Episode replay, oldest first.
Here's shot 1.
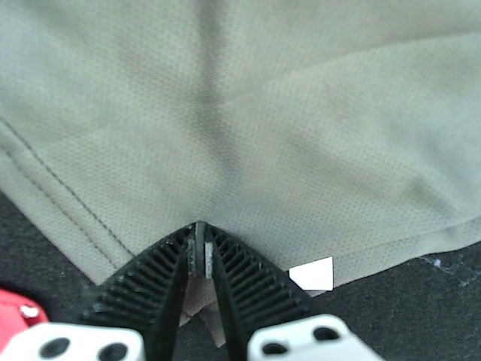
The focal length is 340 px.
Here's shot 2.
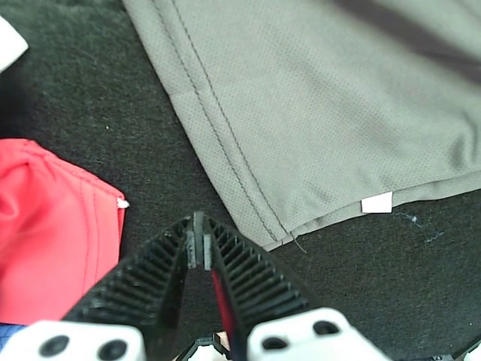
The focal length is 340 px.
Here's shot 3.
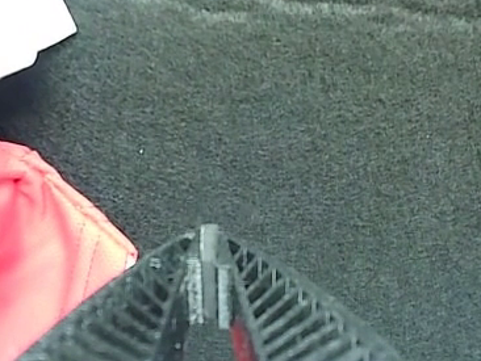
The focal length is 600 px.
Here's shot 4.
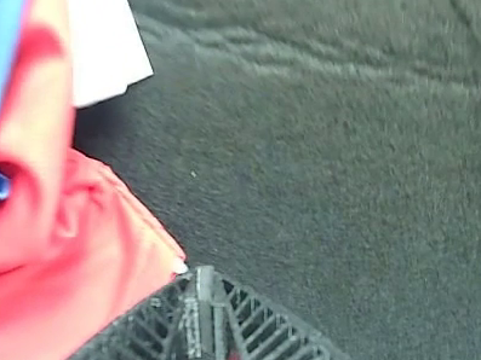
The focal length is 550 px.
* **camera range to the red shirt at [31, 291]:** 21 cm
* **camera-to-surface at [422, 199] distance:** 21 cm
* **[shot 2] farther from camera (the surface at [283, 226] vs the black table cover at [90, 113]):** the surface at [283, 226]
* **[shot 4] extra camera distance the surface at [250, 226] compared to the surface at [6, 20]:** 6 cm
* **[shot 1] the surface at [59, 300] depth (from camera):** 13 cm
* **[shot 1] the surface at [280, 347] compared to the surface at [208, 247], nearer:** the surface at [280, 347]
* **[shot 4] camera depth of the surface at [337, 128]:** 20 cm
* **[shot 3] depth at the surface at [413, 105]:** 18 cm
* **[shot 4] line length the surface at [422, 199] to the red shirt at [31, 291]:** 15 cm
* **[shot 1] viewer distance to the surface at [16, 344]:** 8 cm
